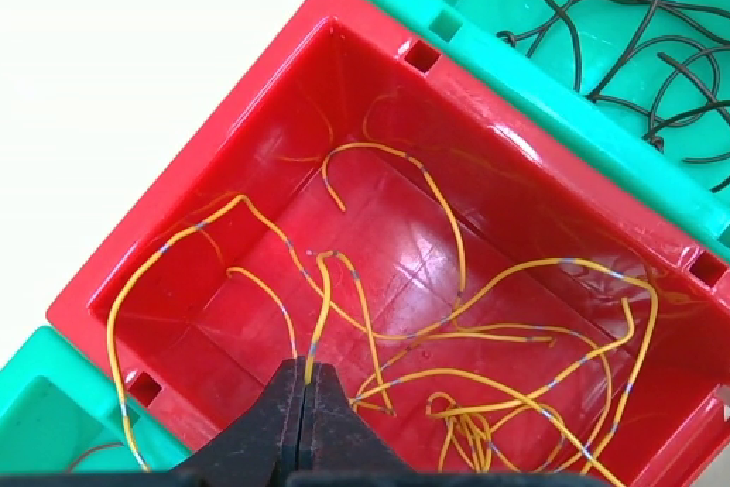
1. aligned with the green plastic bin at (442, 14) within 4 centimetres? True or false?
false
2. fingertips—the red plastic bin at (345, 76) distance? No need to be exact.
9 centimetres
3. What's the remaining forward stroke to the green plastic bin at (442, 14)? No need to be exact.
7 centimetres
